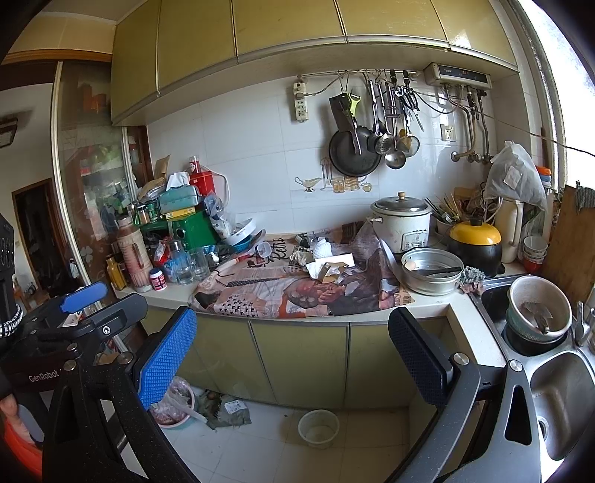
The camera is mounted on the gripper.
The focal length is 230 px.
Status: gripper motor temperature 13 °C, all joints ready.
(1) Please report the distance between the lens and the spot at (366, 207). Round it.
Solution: 41 in
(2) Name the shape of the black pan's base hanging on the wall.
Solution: Round
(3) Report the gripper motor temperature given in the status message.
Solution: 13 °C
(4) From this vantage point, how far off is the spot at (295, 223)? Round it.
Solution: 45 in
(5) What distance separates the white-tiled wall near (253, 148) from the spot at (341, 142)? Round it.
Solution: 17 in
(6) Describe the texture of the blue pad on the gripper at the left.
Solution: It is covered in a fine, regular grid of small bumps or dimples.
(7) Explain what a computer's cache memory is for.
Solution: It keeps frequently used data close to the processor so it can be fetched faster than from main memory.
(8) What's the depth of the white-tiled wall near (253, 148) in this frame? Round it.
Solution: 41 in
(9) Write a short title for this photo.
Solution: Gripper in a cluttered kitchen
